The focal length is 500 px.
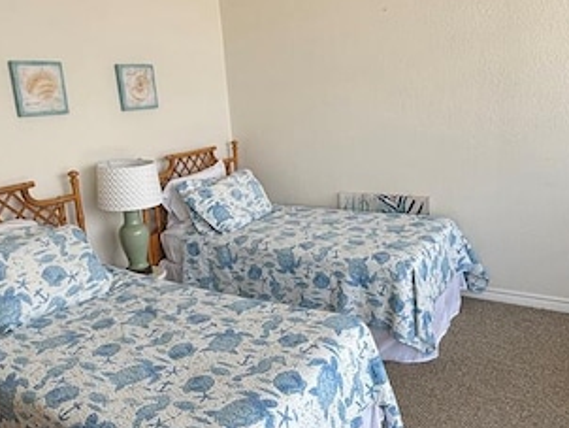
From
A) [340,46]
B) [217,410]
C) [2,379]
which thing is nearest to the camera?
[217,410]

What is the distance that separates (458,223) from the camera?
10.9 feet

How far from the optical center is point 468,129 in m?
3.14

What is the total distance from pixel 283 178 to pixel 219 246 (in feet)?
3.51

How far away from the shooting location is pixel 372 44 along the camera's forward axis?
3.34 metres

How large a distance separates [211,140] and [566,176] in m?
2.50

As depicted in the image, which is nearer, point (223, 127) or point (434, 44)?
point (434, 44)

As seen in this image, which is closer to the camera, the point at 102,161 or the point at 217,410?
the point at 217,410

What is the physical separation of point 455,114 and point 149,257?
2197 millimetres

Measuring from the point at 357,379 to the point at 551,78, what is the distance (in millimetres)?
2133

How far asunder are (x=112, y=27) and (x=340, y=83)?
60.9 inches

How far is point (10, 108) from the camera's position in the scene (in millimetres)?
2654

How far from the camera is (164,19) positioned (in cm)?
347

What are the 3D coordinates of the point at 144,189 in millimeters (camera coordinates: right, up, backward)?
(-800, 142, -2862)

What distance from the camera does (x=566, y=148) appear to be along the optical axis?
113 inches

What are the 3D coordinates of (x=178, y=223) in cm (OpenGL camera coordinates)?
(-73, -6, -344)

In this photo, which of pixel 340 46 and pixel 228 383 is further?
pixel 340 46

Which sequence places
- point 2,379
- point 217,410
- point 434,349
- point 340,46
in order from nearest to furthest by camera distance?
point 217,410
point 2,379
point 434,349
point 340,46

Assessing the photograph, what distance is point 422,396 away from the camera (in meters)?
2.43

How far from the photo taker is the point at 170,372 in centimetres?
170

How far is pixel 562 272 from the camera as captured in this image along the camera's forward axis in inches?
120

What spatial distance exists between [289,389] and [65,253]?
1.37 metres

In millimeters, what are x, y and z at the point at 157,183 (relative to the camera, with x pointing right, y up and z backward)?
(-745, 179, -2938)
